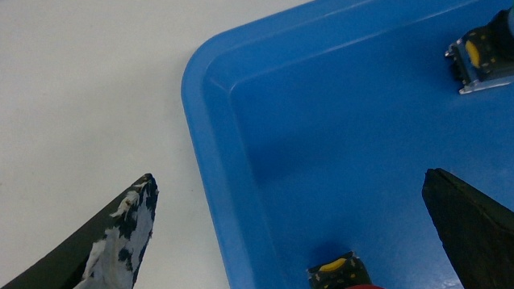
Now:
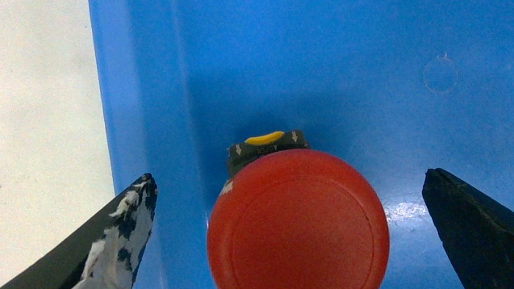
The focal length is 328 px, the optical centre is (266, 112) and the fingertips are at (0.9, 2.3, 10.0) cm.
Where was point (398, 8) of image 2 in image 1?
[407, 141]
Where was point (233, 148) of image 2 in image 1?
[314, 276]
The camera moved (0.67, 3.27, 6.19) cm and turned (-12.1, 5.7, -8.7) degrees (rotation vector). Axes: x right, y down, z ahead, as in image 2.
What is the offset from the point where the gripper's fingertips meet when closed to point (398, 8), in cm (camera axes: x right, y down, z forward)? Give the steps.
Same point in image 1: (407, 141)
Lens distortion: small
Without the rotation = (407, 141) rotated by (12.1, -5.7, 8.7) degrees = (369, 90)
Shift in y = 90 - 8 = 82 px
Pixels from centre = 90 - 112 = -22 px
Depth = (focal length · move down - pixels from centre · move ahead) / shift = (328 · 3.27 - (-22) · 6.19) / 82 = (1072.56 - (-136.18)) / 82 = 1208.74 / 82 = 14.7 cm
Right of the camera = (x - centre x) · depth / focal length = (398 - 266) · 14.7 / 328 = 5.9 cm
Down from the camera = (y - centre y) · depth / focal length = (8 - 112) · 14.7 / 328 = -4.7 cm
Offset = (right, down, depth) - fingertips = (5.9, -4.7, 14.7) - (0.9, 2.3, 10.0) = (5.0, -7.0, 4.7) cm
Between the fingers? no
